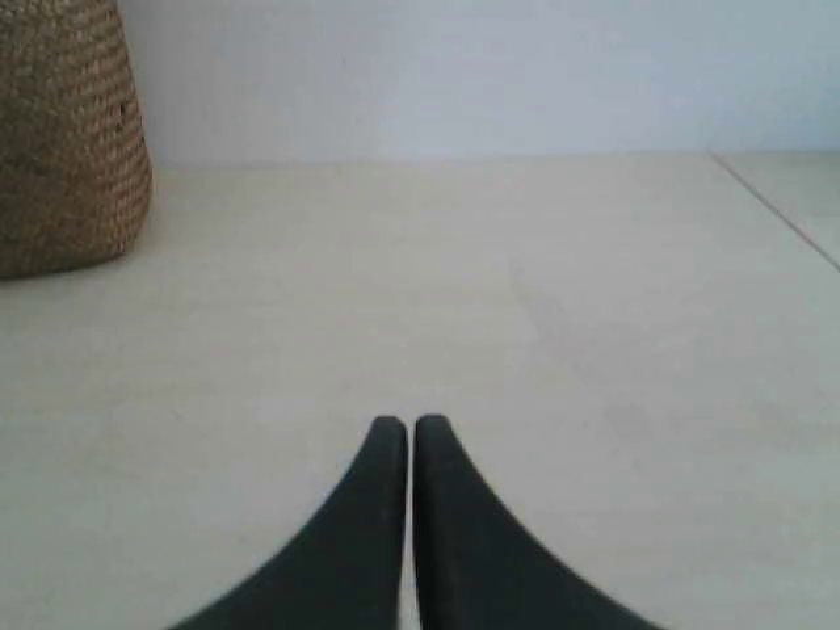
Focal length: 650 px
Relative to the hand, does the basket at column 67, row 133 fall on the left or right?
For the basket at column 67, row 133, it's left.
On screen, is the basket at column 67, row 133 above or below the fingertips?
In the photo, the basket at column 67, row 133 is above the fingertips.
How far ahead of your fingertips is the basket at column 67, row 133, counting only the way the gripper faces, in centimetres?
The basket at column 67, row 133: 36.5 cm.
